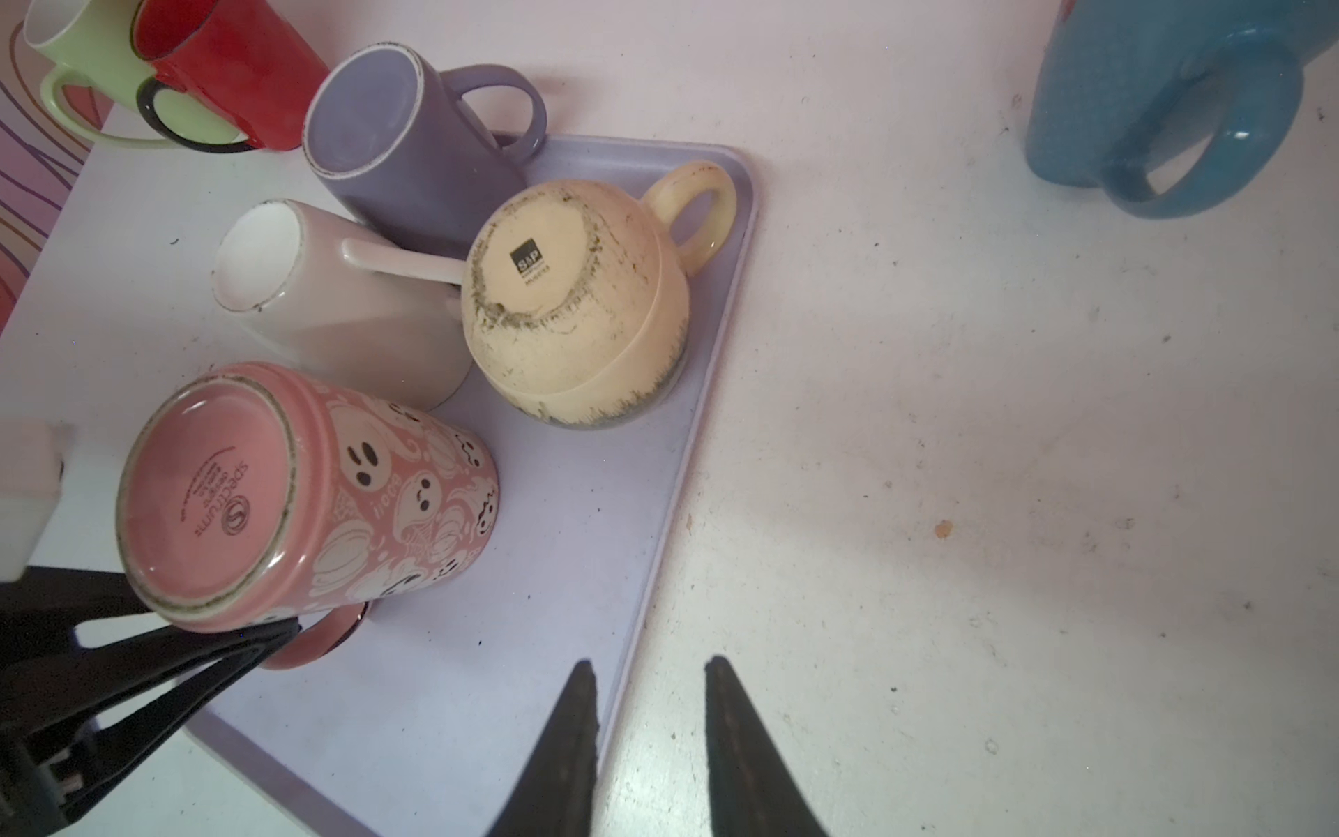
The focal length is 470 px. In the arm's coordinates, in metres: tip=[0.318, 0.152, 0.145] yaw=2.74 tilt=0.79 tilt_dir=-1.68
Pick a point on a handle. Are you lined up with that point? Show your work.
Handle: at (694, 178)
Going straight down, the gripper lands at: (716, 613)
Error right in the image ≈ 0.007 m (as if seen from straight overhead; perspective puts the point's pixel left of the landing spot)
Error up in the image ≈ 0.167 m
Image right, in the arm's axes = (cos(yaw), sin(yaw)) = (cos(2.74), sin(2.74)) = (-0.920, 0.391)
Image up, in the arm's axes = (-sin(yaw), cos(yaw)) = (-0.391, -0.920)
Move = error right * image right + error up * image up = 0.007 * (-0.920, 0.391) + 0.167 * (-0.391, -0.920) = (-0.072, -0.151) m
New position = tip + move = (0.318, 0.152) + (-0.072, -0.151) = (0.246, 0.001) m
Length of the move = sqrt((-0.072)^2 + (-0.151)^2) = 0.167 m
Lined up (within 0.02 m)? 0.167 >= 0.02, so no
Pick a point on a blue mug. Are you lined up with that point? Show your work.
Blue mug: at (1160, 74)
Going straight down, the gripper lands at: (716, 613)
Error right in the image ≈ 0.160 m
Error up in the image ≈ 0.165 m
Image right, in the arm's axes = (cos(yaw), sin(yaw)) = (cos(2.74), sin(2.74)) = (-0.920, 0.391)
Image up, in the arm's axes = (-sin(yaw), cos(yaw)) = (-0.391, -0.920)
Move = error right * image right + error up * image up = 0.160 * (-0.920, 0.391) + 0.165 * (-0.391, -0.920) = (-0.212, -0.089) m
New position = tip + move = (0.318, 0.152) + (-0.212, -0.089) = (0.106, 0.063) m
Length of the move = sqrt((-0.212)^2 + (-0.089)^2) = 0.230 m
Lined up (within 0.02 m)? 0.230 >= 0.02, so no
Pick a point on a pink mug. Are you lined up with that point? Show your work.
Pink mug: at (300, 498)
Going straight down, the gripper lands at: (716, 613)
Error right in the image ≈ -0.116 m
Error up in the image ≈ 0.041 m
Image right, in the arm's axes = (cos(yaw), sin(yaw)) = (cos(2.74), sin(2.74)) = (-0.920, 0.391)
Image up, in the arm's axes = (-sin(yaw), cos(yaw)) = (-0.391, -0.920)
Move = error right * image right + error up * image up = -0.116 * (-0.920, 0.391) + 0.041 * (-0.391, -0.920) = (0.091, -0.083) m
New position = tip + move = (0.318, 0.152) + (0.091, -0.083) = (0.409, 0.069) m
Length of the move = sqrt(0.091^2 + (-0.083)^2) = 0.123 m
Lined up (within 0.02 m)? 0.123 >= 0.02, so no
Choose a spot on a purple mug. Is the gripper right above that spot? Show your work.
Purple mug: at (402, 149)
Going straight down, the gripper lands at: (716, 613)
Error right in the image ≈ -0.123 m
Error up in the image ≈ 0.193 m
Image right, in the arm's axes = (cos(yaw), sin(yaw)) = (cos(2.74), sin(2.74)) = (-0.920, 0.391)
Image up, in the arm's axes = (-sin(yaw), cos(yaw)) = (-0.391, -0.920)
Move = error right * image right + error up * image up = -0.123 * (-0.920, 0.391) + 0.193 * (-0.391, -0.920) = (0.038, -0.226) m
New position = tip + move = (0.318, 0.152) + (0.038, -0.226) = (0.356, -0.074) m
Length of the move = sqrt(0.038^2 + (-0.226)^2) = 0.229 m
Lined up (within 0.02 m)? 0.229 >= 0.02, so no
